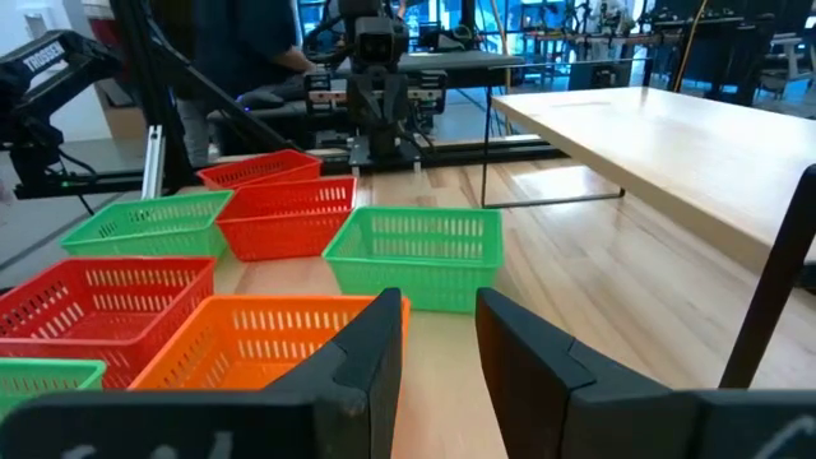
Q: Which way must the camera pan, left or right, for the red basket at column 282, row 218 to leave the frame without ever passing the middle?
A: Right.
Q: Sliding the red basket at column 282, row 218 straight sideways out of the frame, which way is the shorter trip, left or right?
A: Left.
